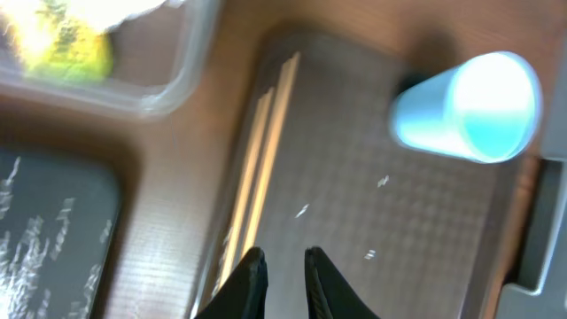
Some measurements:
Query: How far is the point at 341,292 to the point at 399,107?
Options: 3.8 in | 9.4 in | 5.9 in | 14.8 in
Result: 9.4 in
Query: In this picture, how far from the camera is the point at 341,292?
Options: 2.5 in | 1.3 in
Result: 2.5 in
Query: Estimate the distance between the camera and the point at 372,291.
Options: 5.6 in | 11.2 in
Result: 11.2 in
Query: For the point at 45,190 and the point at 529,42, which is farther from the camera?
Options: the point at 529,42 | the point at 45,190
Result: the point at 529,42
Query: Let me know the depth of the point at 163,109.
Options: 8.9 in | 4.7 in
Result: 8.9 in
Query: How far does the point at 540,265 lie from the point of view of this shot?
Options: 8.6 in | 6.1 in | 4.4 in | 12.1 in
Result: 12.1 in
